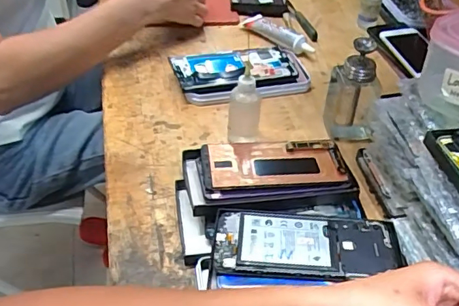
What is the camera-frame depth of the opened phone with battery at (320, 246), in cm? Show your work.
Edge pixels: (212, 244), (403, 257)
Actual size across the line of sight ≈ 17.6 cm
Size in pixels = √((403 - 212)² + (257 - 244)²) = 191 px
Focal length ≈ 480 px
Distance from the camera = focal length · actual size / size in pixels = 480 · 17.6 / 191 = 44.2 cm
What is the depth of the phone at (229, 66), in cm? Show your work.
Edge pixels: (177, 82), (304, 68)
Actual size across the line of sight ≈ 17.7 cm
Size in pixels = √((304 - 177)² + (82 - 68)²) = 128 px
Distance from the camera = focal length · actual size / size in pixels = 480 · 17.7 / 128 = 66.4 cm
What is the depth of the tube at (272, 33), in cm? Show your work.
Edge pixels: (245, 18), (314, 52)
Actual size across the line of sight ≈ 12.1 cm
Size in pixels = √((314 - 245)² + (52 - 18)²) = 77 px
Distance from the camera = focal length · actual size / size in pixels = 480 · 12.1 / 77 = 75.4 cm
